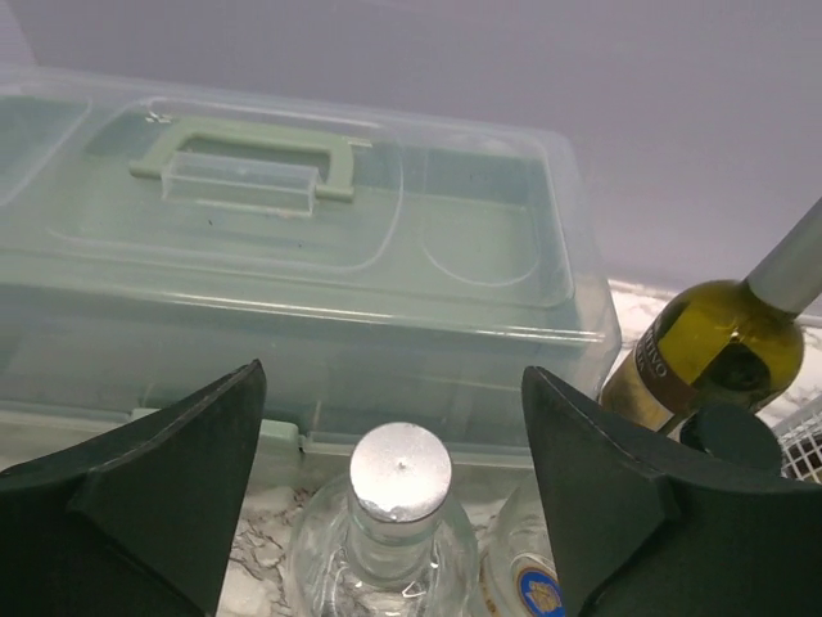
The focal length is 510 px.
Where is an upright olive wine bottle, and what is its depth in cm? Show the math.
Pixel: (700, 348)
Edges: (699, 284), (775, 397)
Size in the image = sqrt((775 - 699)^2 + (397 - 284)^2) = 136 px
Physical size ≈ 7.3 cm
Depth = focal length * physical size / size in the image = 510 * 7.3 / 136 = 27.4 cm
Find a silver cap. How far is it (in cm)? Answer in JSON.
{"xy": [401, 474], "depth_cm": 15.3}
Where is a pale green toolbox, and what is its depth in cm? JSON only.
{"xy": [297, 257], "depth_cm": 24.7}
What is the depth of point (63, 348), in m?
0.25
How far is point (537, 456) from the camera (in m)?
0.13
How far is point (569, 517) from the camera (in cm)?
10.6
